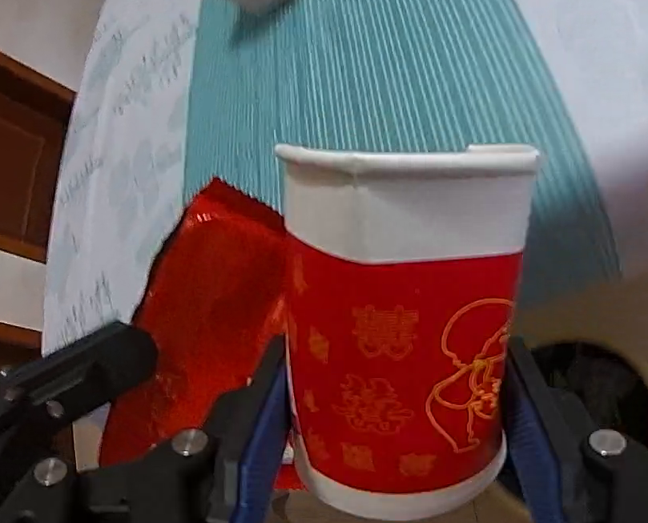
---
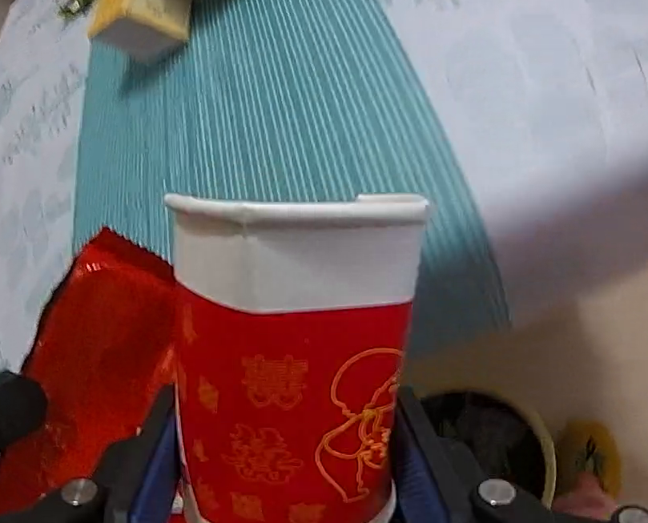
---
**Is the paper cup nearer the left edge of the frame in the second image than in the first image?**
Yes.

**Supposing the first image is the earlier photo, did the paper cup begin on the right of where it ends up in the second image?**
Yes.

